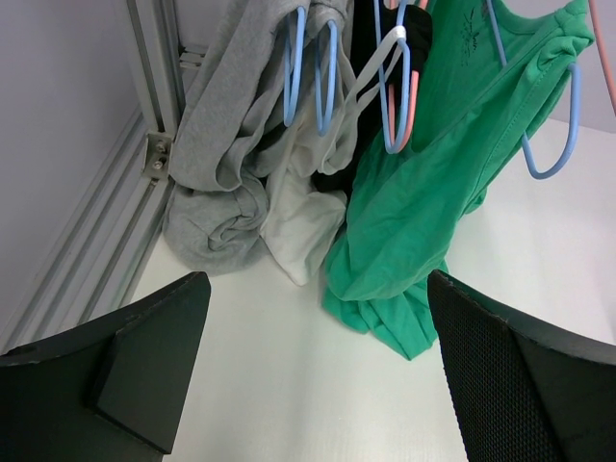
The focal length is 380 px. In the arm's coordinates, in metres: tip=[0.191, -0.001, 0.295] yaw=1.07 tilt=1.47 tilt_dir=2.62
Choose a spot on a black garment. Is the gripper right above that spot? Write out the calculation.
Black garment: pixel (418, 19)
Spot straight below the gripper: (269, 405)
Gap right in the picture ≈ 0.056 m
Gap up in the picture ≈ 0.162 m
Picture right, in the arm's axes = (cos(yaw), sin(yaw)) = (cos(1.07), sin(1.07)) = (0.480, 0.877)
Picture up, in the arm's axes = (-sin(yaw), cos(yaw)) = (-0.877, 0.480)
Move = gap right × picture right + gap up × picture up = 0.056 × (0.480, 0.877) + 0.162 × (-0.877, 0.480) = (-0.115, 0.127) m
Target = tip + move = (0.191, -0.001) + (-0.115, 0.127) = (0.076, 0.126) m
Length of the move = √((-0.115)² + 0.127²) = 0.171 m
Lined up (within 0.02 m)? 0.171 ≥ 0.02, so no
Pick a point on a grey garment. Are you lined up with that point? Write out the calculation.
Grey garment: pixel (210, 228)
Spot straight below the gripper: (269, 405)
Gap right in the picture ≈ -0.083 m
Gap up in the picture ≈ 0.175 m
Picture right, in the arm's axes = (cos(yaw), sin(yaw)) = (cos(1.07), sin(1.07)) = (0.480, 0.877)
Picture up, in the arm's axes = (-sin(yaw), cos(yaw)) = (-0.877, 0.480)
Move = gap right × picture right + gap up × picture up = -0.083 × (0.480, 0.877) + 0.175 × (-0.877, 0.480) = (-0.193, 0.011) m
Target = tip + move = (0.191, -0.001) + (-0.193, 0.011) = (-0.002, 0.010) m
Length of the move = √((-0.193)² + 0.011²) = 0.193 m
Lined up (within 0.02 m)? 0.193 ≥ 0.02, so no
